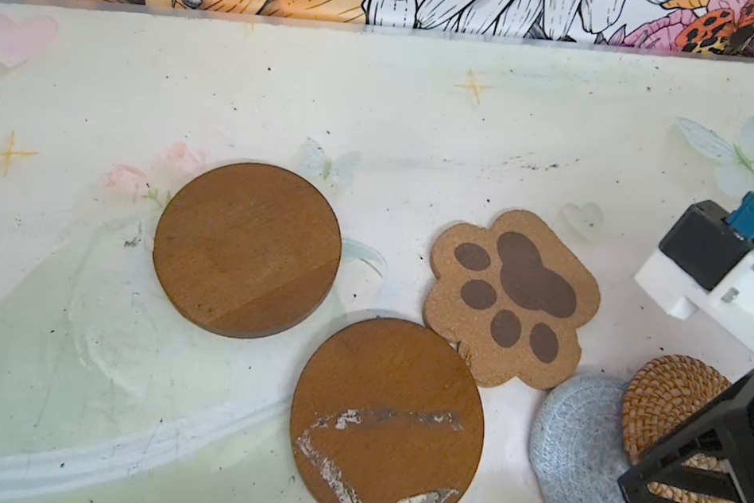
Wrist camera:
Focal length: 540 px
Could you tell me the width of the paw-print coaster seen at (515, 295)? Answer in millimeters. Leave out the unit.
120
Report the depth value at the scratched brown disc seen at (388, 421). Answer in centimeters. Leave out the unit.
30
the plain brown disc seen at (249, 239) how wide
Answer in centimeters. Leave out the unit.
11
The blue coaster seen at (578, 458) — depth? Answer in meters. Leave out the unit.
0.32
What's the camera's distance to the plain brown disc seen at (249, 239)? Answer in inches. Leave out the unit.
13
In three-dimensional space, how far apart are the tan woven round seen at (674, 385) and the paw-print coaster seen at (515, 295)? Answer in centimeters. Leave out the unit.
11
